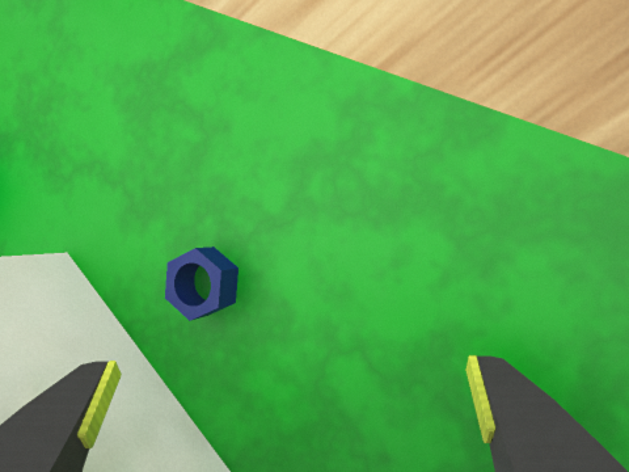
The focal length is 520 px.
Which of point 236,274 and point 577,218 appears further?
point 236,274

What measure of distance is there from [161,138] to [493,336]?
10.0 cm

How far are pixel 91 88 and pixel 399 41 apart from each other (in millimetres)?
91

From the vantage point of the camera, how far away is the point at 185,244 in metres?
0.14

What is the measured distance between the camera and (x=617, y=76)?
10.2 cm

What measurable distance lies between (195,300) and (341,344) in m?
0.04

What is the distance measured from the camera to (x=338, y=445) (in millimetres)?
126

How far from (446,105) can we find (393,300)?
0.151 ft

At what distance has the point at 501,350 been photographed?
0.365 ft

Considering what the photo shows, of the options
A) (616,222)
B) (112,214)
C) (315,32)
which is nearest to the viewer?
(616,222)

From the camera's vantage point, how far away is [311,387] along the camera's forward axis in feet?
0.42

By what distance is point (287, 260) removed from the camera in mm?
131

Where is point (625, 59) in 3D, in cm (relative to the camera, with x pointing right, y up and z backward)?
(6.3, 3.6, -10.2)

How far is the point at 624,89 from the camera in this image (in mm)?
102

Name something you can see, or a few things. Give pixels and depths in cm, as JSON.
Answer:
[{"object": "nut", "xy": [186, 289], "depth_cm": 13.8}]

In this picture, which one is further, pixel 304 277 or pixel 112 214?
pixel 112 214

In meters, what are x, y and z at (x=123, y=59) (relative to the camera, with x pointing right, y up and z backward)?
(-0.054, 0.050, -0.149)

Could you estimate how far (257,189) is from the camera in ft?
0.44
